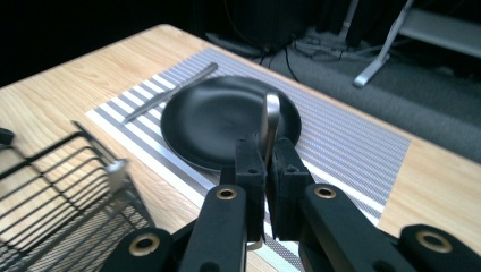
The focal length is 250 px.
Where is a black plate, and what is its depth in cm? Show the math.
Position in the image: (212, 112)
Edges: (165, 142), (287, 98)
Span in pixels = sqrt((287 - 165)**2 + (142 - 98)**2) = 130 px
Actual span ~ 20.6 cm
Depth = focal length * actual span / span in pixels = 250 * 20.6 / 130 = 39.6 cm
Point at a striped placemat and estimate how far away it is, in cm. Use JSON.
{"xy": [351, 151], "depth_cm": 37.5}
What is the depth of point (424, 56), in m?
1.798
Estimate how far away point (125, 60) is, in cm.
51.8
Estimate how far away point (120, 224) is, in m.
0.279
